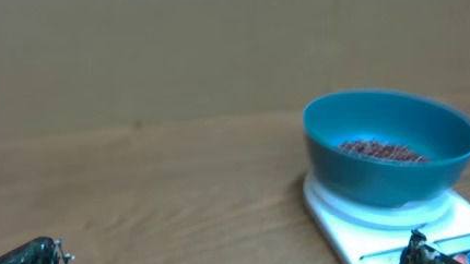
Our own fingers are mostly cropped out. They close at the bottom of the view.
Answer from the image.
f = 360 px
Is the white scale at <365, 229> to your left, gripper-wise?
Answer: nope
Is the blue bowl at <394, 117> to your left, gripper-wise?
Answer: nope
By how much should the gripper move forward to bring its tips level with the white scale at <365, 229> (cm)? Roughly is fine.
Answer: 19
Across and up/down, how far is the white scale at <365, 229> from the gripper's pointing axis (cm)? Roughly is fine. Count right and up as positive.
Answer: 12, -15
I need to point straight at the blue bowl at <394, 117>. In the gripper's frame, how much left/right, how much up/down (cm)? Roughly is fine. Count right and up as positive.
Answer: 19, -10
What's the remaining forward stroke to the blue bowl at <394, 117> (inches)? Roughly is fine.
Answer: 13
